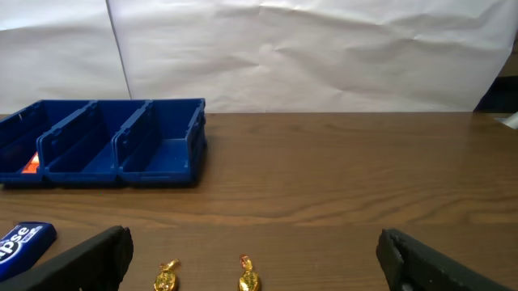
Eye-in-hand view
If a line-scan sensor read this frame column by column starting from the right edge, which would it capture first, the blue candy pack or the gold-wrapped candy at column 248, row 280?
the gold-wrapped candy

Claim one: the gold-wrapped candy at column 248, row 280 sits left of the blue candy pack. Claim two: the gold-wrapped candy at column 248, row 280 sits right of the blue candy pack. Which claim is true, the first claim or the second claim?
the second claim

